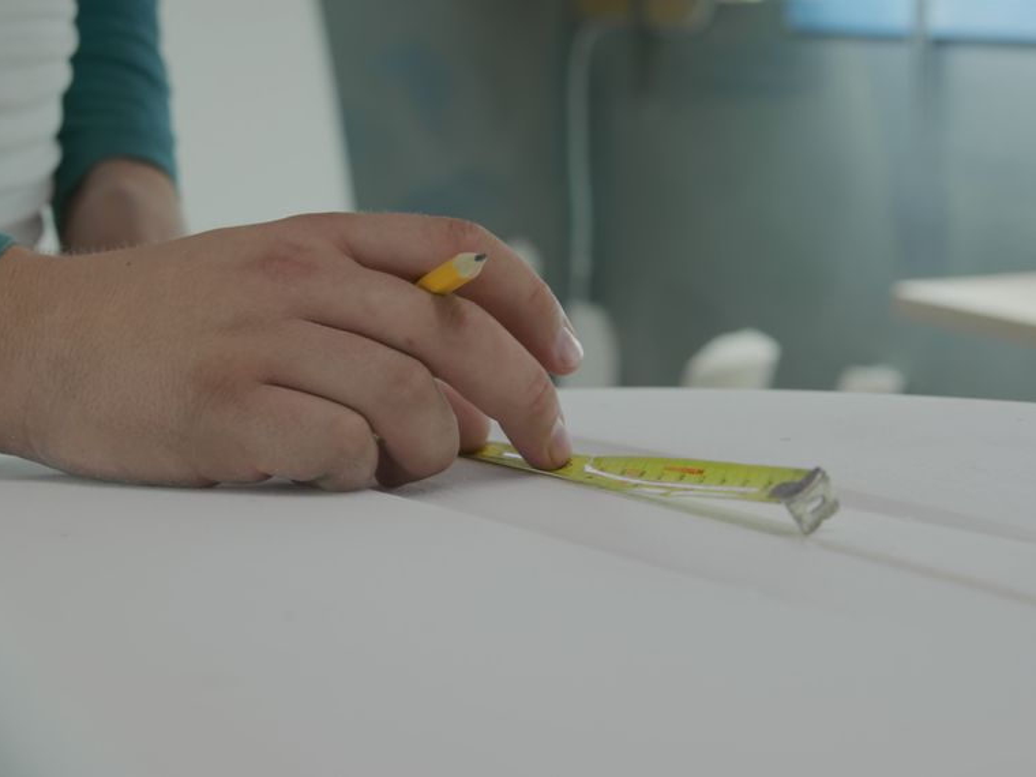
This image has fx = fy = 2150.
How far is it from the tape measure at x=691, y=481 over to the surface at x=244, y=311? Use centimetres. 14 centimetres.
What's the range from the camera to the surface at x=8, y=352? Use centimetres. 62 centimetres.
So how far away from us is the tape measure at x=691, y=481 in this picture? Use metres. 0.61 metres.
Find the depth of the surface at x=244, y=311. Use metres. 0.61 metres.
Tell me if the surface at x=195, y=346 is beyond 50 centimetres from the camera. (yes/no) Yes.
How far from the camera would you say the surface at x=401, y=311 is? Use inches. 24 inches.
